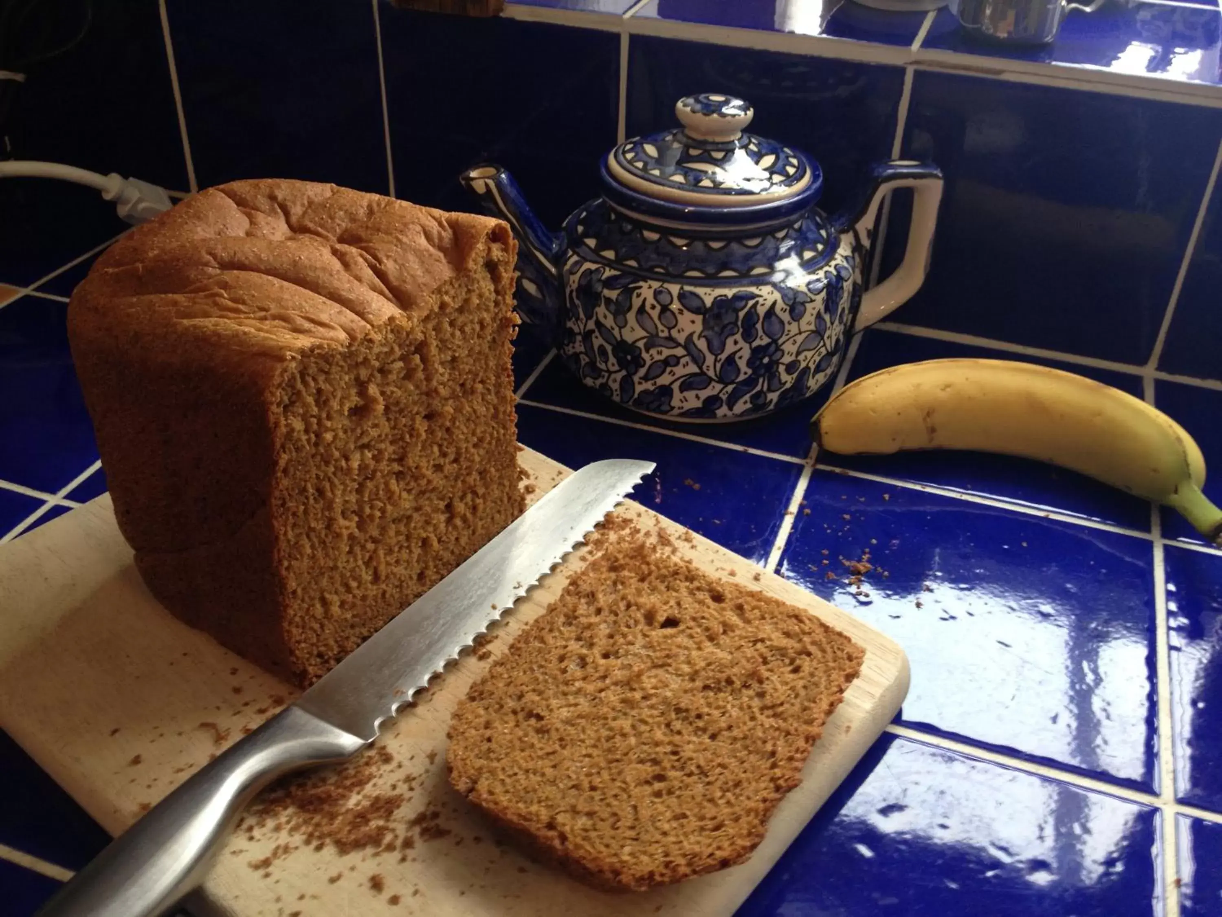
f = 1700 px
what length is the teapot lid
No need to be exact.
10 cm
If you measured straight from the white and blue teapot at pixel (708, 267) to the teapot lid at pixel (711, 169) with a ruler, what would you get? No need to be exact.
4 cm
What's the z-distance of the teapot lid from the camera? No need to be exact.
74 cm
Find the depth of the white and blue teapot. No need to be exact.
74 cm
